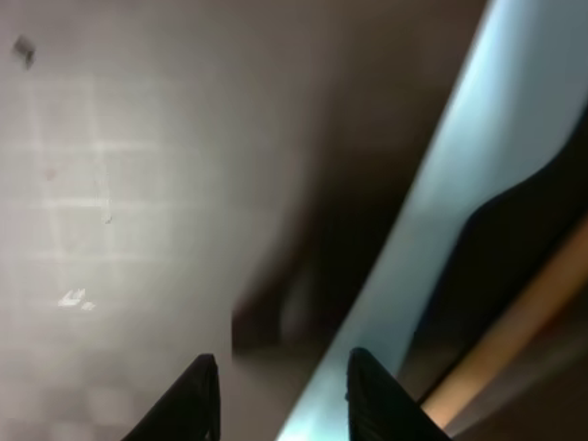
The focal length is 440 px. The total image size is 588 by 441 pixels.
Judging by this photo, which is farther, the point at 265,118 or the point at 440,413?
the point at 440,413

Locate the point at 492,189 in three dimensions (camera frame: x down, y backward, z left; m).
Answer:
(-0.006, -0.089, -0.040)

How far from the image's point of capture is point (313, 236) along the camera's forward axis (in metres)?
0.093

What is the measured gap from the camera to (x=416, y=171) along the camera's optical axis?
3.44 inches

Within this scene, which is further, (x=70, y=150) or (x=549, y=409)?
(x=549, y=409)

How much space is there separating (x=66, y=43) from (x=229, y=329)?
0.068 m

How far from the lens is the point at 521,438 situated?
0.110 metres

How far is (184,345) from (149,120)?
53 mm

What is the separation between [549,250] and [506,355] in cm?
2.7

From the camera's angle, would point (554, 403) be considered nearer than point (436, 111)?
No

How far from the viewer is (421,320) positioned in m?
0.099

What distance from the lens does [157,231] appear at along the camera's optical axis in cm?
9.3

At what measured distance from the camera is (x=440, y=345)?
10.2 cm

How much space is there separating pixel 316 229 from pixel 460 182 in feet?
0.099

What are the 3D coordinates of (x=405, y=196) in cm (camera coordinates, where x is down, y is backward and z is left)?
(-0.5, -8.9, -2.2)

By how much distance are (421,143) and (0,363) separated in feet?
0.368

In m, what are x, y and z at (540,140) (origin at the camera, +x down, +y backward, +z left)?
(-0.015, -0.085, -0.047)

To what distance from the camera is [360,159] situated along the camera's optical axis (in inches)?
3.42

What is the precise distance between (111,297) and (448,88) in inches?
3.29

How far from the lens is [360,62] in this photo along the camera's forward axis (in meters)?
0.081

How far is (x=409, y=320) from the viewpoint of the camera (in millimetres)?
99
